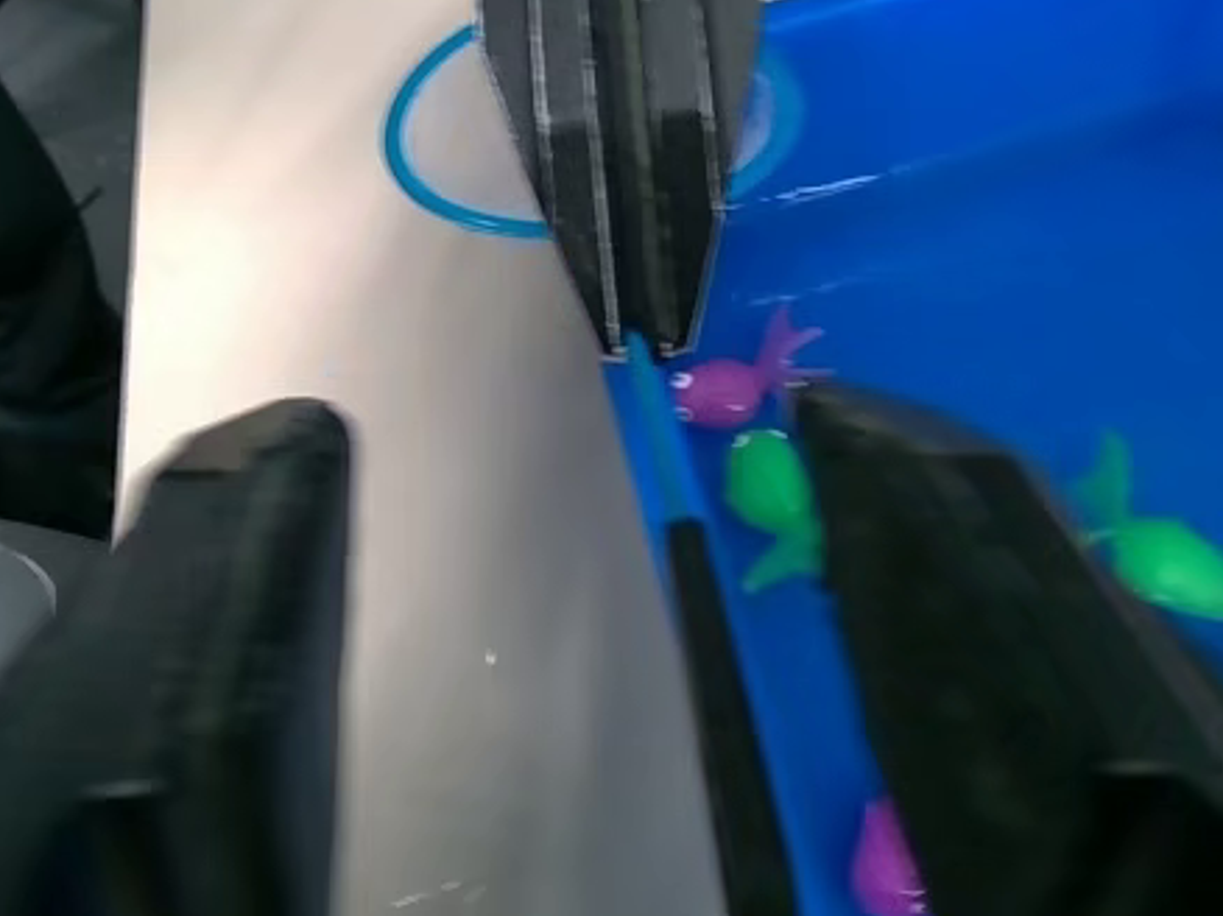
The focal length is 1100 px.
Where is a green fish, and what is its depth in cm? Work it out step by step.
Location: (1168, 562)
Edges: (1093, 476), (1219, 618)
Apparent span = sqrt((1219 - 1093)**2 + (618 - 476)**2) = 190 px
Actual span ~ 3.6 cm
Depth = focal length * actual span / apparent span = 1100 * 3.6 / 190 = 20.8 cm
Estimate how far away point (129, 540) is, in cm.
6.9
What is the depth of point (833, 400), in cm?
9.1
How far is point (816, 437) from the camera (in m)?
0.09
